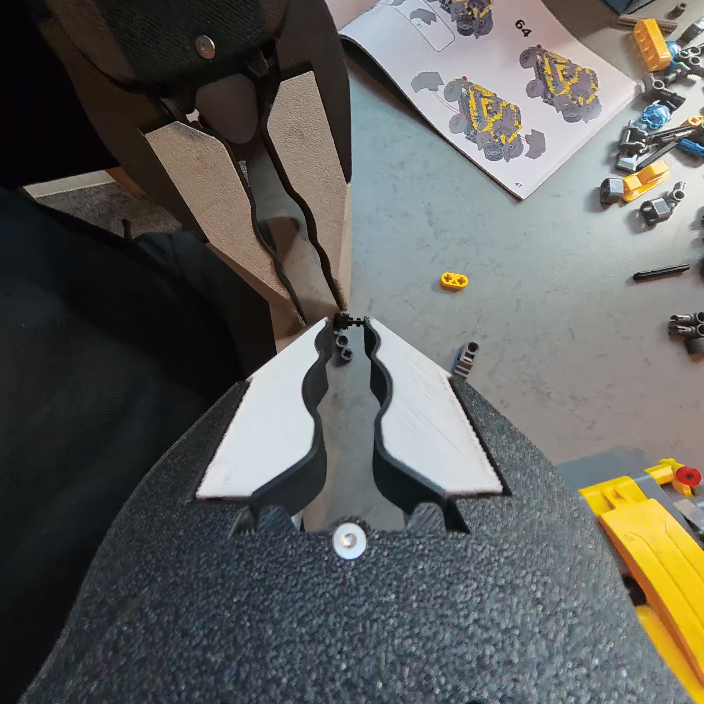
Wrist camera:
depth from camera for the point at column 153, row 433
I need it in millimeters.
163
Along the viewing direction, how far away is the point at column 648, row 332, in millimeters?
171
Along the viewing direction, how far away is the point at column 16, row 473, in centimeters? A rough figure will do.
11
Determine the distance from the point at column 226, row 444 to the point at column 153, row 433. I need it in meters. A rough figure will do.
0.12
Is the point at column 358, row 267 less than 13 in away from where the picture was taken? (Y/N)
Y
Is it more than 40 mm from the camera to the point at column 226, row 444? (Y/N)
Y
